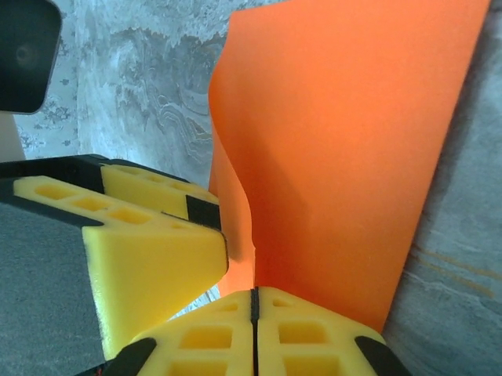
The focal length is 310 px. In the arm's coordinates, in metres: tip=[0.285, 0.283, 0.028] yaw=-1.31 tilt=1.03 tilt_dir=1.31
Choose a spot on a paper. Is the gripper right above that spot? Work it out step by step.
Paper: at (345, 157)
Where the gripper would land: (284, 296)
Error right in the picture ≈ 0.027 m
Error up in the picture ≈ 0.043 m
Picture right, in the arm's axes = (cos(yaw), sin(yaw)) = (cos(-1.31), sin(-1.31)) = (0.258, -0.966)
Picture up, in the arm's axes = (-sin(yaw), cos(yaw)) = (0.966, 0.258)
Move = error right × picture right + error up × picture up = 0.027 × (0.258, -0.966) + 0.043 × (0.966, 0.258) = (0.049, -0.015) m
New position = tip + move = (0.285, 0.283) + (0.049, -0.015) = (0.334, 0.268) m
Length of the move = √(0.049² + (-0.015)²) = 0.051 m
Lined up (within 0.02 m)? 0.051 ≥ 0.02, so no
